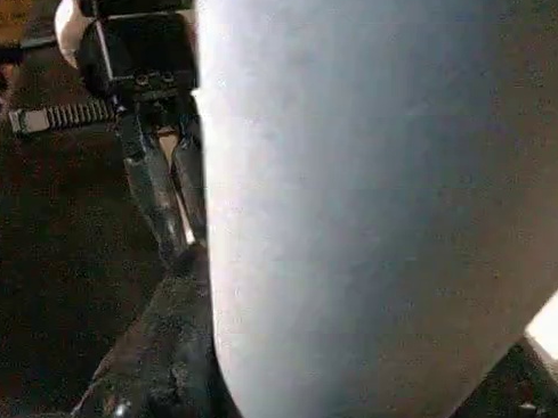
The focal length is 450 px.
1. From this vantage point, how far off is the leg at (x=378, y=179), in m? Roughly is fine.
0.04 meters
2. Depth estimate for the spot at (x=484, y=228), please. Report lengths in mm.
46 millimeters
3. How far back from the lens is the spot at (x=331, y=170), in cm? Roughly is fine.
4 centimeters
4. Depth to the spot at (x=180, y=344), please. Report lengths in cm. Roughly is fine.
8 centimeters
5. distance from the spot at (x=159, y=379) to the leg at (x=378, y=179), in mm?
51 millimeters
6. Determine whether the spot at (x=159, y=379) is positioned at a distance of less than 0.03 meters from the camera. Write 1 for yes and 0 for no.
0
